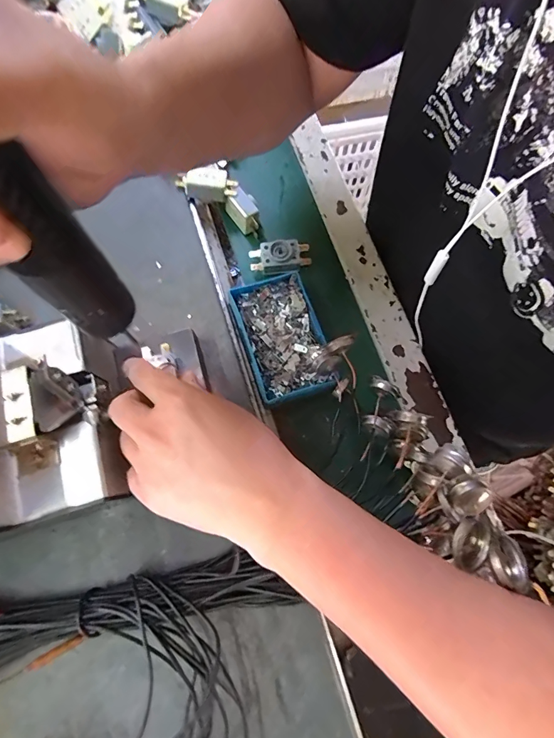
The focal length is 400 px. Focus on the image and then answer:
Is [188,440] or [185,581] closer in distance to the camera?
[188,440]

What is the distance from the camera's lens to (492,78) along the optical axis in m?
0.222

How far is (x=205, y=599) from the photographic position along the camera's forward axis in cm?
26.9

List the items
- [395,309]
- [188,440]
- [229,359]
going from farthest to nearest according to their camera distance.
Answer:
1. [395,309]
2. [229,359]
3. [188,440]

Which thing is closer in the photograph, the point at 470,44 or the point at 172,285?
the point at 470,44

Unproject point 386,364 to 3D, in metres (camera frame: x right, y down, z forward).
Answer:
(0.103, -0.004, 0.371)

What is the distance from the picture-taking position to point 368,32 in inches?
12.26

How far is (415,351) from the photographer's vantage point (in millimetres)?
378

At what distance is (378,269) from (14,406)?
0.330m

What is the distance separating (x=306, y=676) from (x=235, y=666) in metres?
0.052

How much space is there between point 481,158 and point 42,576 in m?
0.433

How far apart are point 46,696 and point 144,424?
0.226 meters

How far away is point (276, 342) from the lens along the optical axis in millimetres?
369

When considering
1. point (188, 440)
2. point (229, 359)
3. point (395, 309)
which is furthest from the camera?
point (395, 309)

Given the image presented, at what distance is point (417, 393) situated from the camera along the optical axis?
0.367 metres

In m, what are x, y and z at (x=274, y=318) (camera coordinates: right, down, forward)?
(-0.002, -0.048, 0.373)

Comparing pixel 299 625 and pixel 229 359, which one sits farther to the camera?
pixel 229 359

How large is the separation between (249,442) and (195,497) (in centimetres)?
4.3

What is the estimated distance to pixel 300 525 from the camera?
207 millimetres

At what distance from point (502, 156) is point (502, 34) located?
2.51 inches

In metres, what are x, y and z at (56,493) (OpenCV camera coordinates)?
(-0.136, 0.077, 0.244)

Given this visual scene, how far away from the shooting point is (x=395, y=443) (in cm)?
33.5

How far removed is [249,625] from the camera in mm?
292
